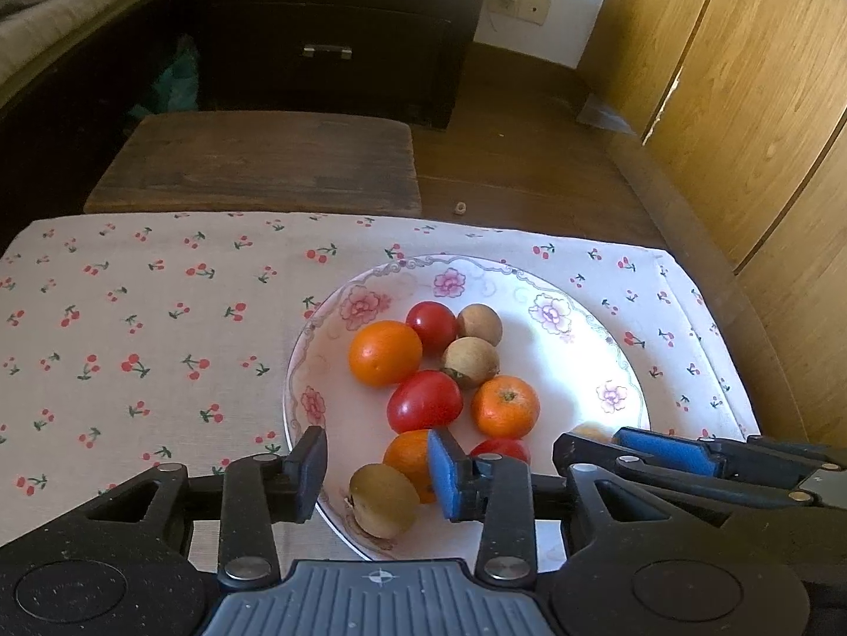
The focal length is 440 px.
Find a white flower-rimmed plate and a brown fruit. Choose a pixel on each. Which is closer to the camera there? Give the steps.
White flower-rimmed plate: pixel (555, 344), depth ≈ 24.8 cm
Brown fruit: pixel (470, 360), depth ≈ 21.7 cm
Depths: 21.7 < 24.8
Answer: brown fruit
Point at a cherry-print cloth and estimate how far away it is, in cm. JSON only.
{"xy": [118, 346], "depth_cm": 22.6}
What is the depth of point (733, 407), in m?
0.251
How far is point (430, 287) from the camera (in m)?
0.255
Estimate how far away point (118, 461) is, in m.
0.186
